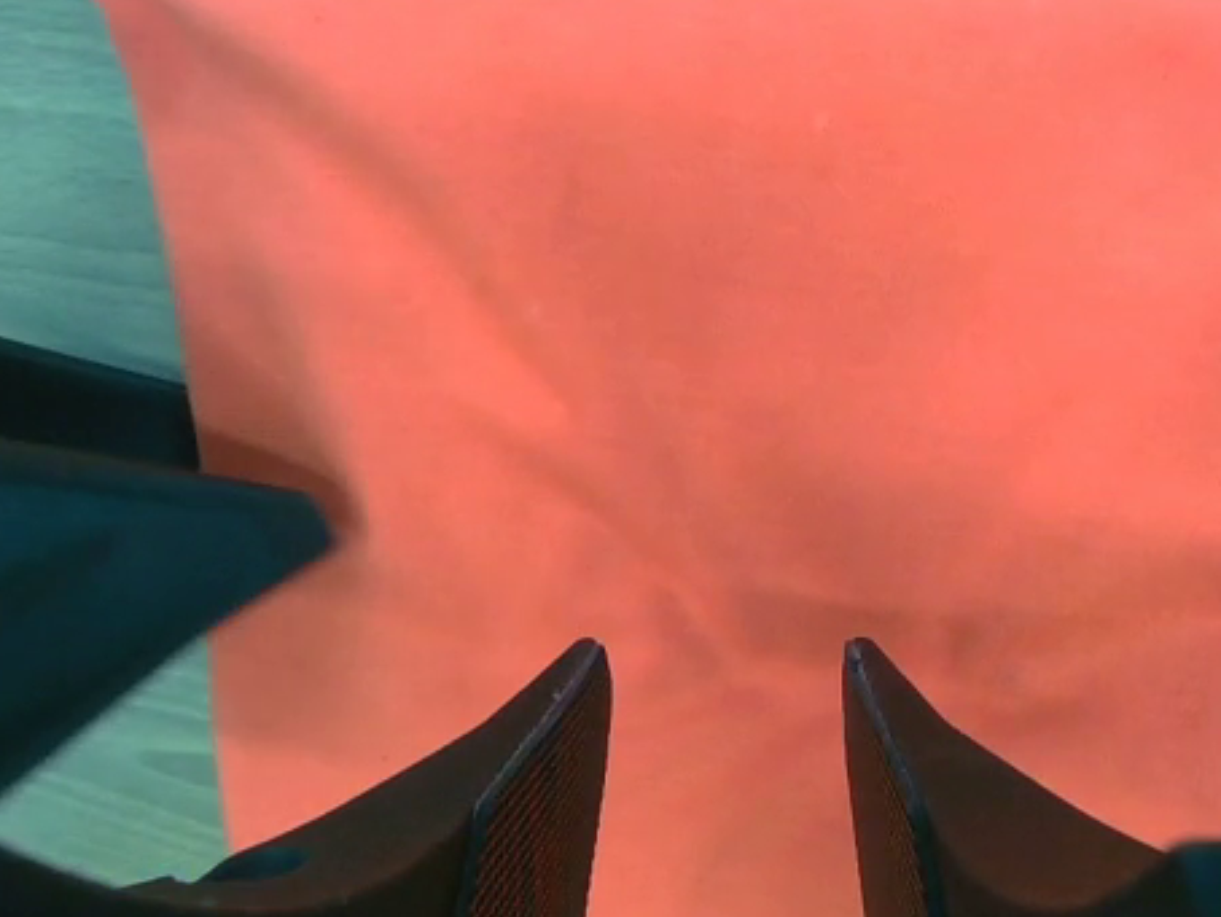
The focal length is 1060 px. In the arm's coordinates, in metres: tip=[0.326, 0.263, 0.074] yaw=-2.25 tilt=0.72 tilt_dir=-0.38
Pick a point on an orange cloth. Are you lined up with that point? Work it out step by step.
Orange cloth: at (730, 283)
Where the gripper would land if lowered vertically: (783, 596)
Gap right in the image ≈ -0.006 m
Gap up in the image ≈ 0.053 m
Image right, in the arm's axes = (cos(yaw), sin(yaw)) = (cos(-2.25), sin(-2.25)) = (-0.628, -0.778)
Image up, in the arm's axes = (-sin(yaw), cos(yaw)) = (0.778, -0.628)
Move = gap right × image right + gap up × image up = -0.006 × (-0.628, -0.778) + 0.053 × (0.778, -0.628) = (0.045, -0.029) m
Target = tip + move = (0.326, 0.263) + (0.045, -0.029) = (0.371, 0.234) m
Distance to move = √(0.045² + (-0.029)²) = 0.054 m
Lined up (within 0.02 m)? 0.054 ≥ 0.02, so no
